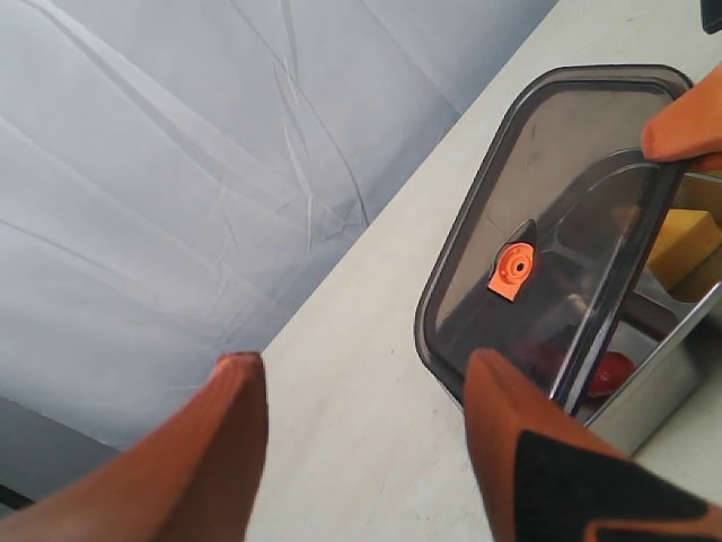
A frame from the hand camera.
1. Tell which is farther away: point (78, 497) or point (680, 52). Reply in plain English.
Point (680, 52) is farther.
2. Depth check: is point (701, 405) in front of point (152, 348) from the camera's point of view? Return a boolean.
true
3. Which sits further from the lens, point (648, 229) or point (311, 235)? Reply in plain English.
Point (311, 235), it's more distant.
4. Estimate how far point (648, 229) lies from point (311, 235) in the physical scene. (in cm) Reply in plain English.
60.4 centimeters or so.
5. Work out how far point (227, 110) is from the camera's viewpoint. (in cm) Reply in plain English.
About 70.0 centimeters.
